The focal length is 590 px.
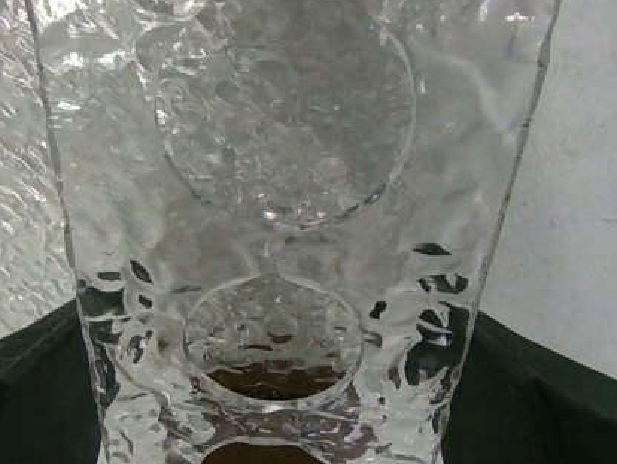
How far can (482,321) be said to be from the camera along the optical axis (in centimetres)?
11.8

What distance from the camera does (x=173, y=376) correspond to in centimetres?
9.9

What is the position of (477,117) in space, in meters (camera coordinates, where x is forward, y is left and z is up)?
(0.079, -0.023, 0.015)

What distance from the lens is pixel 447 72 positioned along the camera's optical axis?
0.076 metres

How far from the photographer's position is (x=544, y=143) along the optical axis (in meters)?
0.166

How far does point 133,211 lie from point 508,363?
63 mm

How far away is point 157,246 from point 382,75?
0.134ft

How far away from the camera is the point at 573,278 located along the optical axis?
0.193 metres

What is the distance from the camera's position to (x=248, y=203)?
83 mm

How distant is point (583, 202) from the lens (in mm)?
177

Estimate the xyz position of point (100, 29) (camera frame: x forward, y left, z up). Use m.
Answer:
(0.072, 0.026, 0.026)

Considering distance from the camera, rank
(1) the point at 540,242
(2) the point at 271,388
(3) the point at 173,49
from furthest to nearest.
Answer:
(1) the point at 540,242 > (2) the point at 271,388 > (3) the point at 173,49

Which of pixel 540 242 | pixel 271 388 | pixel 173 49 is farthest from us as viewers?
pixel 540 242

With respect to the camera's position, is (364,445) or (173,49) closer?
(173,49)

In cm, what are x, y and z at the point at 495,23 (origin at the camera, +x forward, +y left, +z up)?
(7.4, -2.3, 2.6)

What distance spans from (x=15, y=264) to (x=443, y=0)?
0.556ft

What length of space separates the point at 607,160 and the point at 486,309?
0.201ft

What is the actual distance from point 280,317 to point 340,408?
0.022 m

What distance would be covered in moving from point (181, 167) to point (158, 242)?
13mm

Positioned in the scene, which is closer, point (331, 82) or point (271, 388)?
point (331, 82)

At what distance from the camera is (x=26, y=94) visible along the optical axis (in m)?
0.158

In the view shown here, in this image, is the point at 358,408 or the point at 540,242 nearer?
the point at 358,408

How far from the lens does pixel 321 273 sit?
3.51 inches
